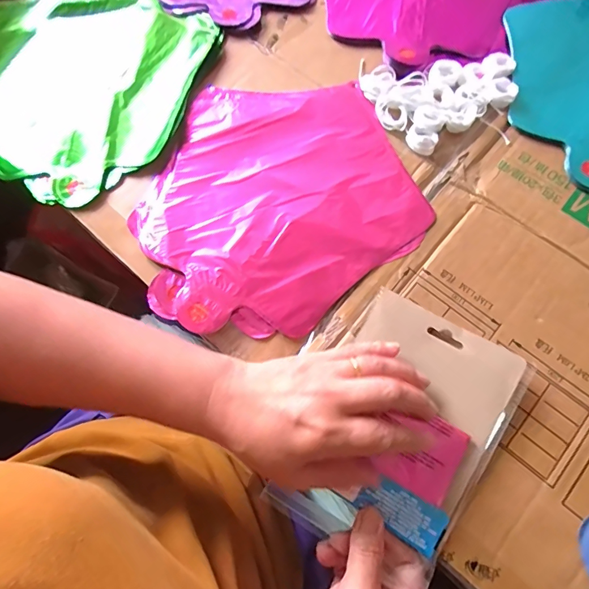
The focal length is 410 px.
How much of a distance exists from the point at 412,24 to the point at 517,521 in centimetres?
46.0

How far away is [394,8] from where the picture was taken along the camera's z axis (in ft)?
1.428

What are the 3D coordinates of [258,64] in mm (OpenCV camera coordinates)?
(-36, -233, 415)

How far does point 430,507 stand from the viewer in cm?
27.4

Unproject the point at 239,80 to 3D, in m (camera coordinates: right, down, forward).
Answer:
(-0.055, -0.214, 0.409)

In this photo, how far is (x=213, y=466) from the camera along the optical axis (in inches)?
14.02

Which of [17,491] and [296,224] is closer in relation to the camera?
[17,491]

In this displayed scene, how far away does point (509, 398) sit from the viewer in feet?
0.938

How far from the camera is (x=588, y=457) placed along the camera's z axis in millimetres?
288

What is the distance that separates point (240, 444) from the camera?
0.835ft

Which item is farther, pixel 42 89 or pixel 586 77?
pixel 42 89

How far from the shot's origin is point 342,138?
37.5 cm

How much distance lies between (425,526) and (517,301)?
181 millimetres

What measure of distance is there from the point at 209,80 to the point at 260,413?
1.081 feet

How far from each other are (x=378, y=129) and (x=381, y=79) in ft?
0.161

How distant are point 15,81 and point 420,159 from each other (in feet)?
1.334

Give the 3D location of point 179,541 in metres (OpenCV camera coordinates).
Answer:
(-0.072, 0.155, 0.257)

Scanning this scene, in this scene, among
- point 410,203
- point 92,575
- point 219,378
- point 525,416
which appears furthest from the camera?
point 410,203

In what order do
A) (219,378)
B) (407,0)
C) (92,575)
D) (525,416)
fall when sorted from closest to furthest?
1. (92,575)
2. (219,378)
3. (525,416)
4. (407,0)

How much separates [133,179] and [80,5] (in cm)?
23.5

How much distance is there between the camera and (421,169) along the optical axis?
36.7 centimetres

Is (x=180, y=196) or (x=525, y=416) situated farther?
(x=180, y=196)

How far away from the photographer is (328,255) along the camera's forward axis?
0.339 meters
